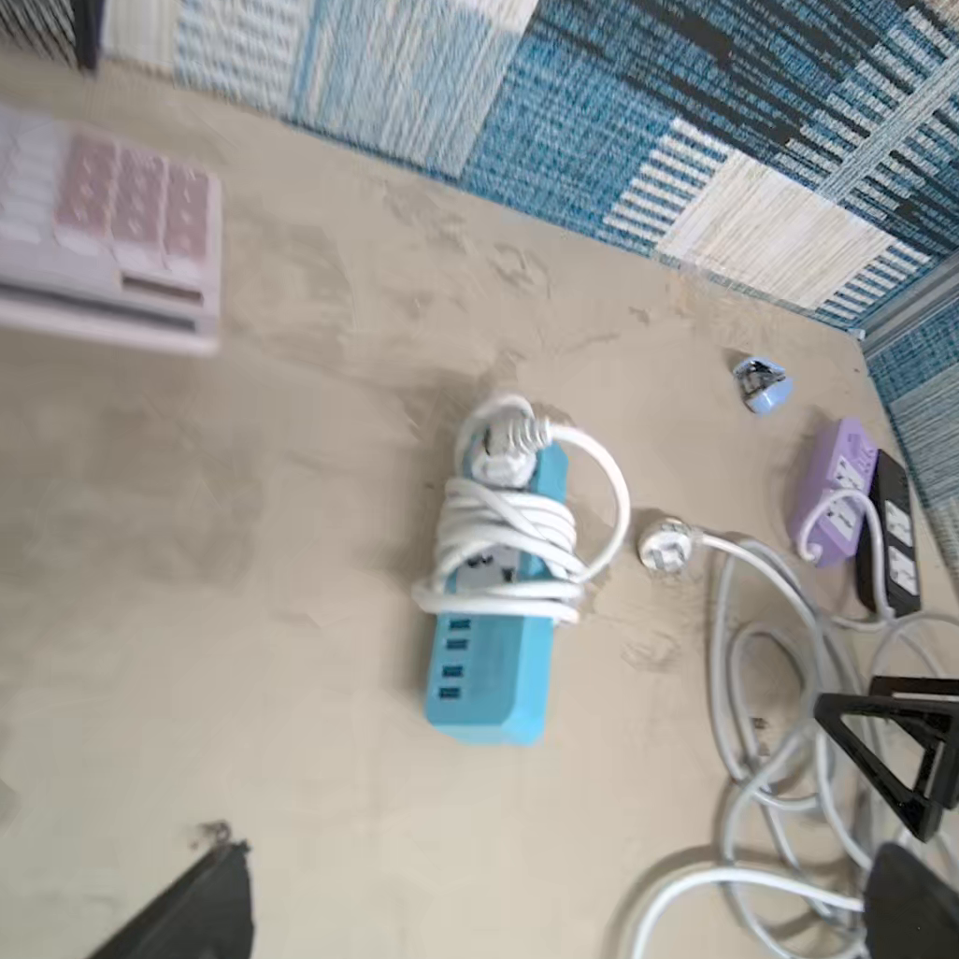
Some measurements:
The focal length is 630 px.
(1) Slicing the image top to bottom at a point between the blue power strip @ (493, 653) and the pink calculator @ (51, 229), would the pink calculator @ (51, 229) be in the left or right half?
Solution: left
(2) Looking through the camera, which side of the pink calculator @ (51, 229) does the blue power strip @ (493, 653) not sit on, left or right?
Solution: left
(3) Scanning this photo from bottom to top, which do you reach first, the blue power strip @ (493, 653) or the pink calculator @ (51, 229)?
Solution: the blue power strip
